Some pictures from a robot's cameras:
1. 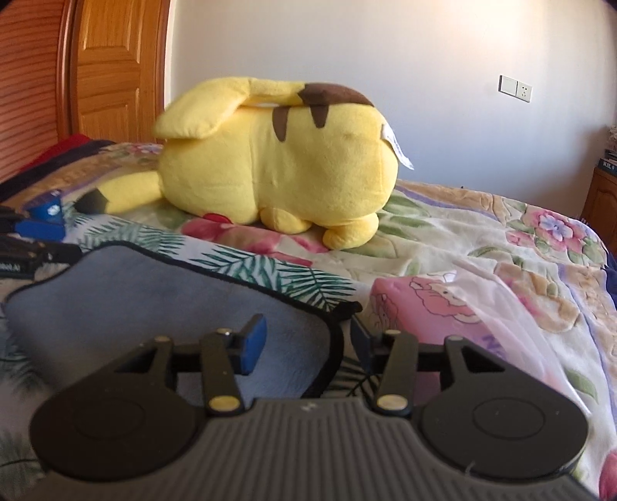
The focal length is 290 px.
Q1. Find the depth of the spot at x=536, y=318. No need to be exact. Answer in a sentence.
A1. The spot at x=536, y=318 sits 0.27 m from the camera.

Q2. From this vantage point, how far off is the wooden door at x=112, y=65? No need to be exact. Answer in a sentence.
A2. Seen from the camera, the wooden door at x=112, y=65 lies at a depth of 0.96 m.

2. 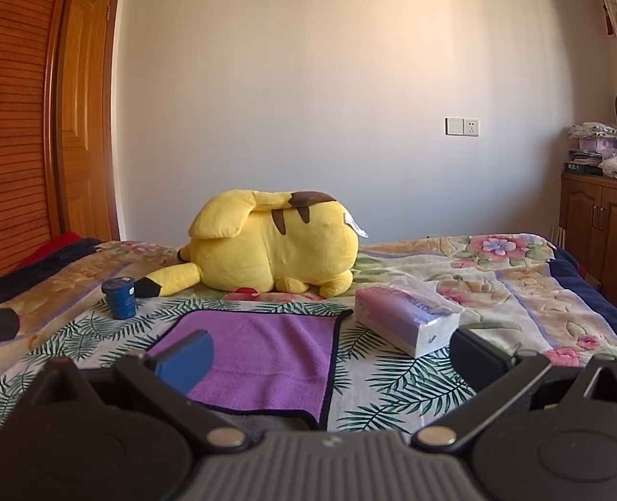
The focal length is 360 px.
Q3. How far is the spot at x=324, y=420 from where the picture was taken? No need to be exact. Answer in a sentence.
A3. From the viewpoint of this photo, the spot at x=324, y=420 is 0.35 m away.

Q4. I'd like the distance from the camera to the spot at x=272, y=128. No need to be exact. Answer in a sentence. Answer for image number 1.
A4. Measured from the camera, the spot at x=272, y=128 is 0.37 m away.

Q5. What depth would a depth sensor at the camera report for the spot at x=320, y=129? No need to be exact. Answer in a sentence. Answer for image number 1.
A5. Seen from the camera, the spot at x=320, y=129 lies at a depth of 0.34 m.

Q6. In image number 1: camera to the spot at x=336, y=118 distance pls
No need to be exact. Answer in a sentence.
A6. The camera sees the spot at x=336, y=118 at a depth of 0.34 m.

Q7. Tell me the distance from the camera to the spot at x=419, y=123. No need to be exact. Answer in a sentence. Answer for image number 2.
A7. The range from the camera to the spot at x=419, y=123 is 1.60 m.

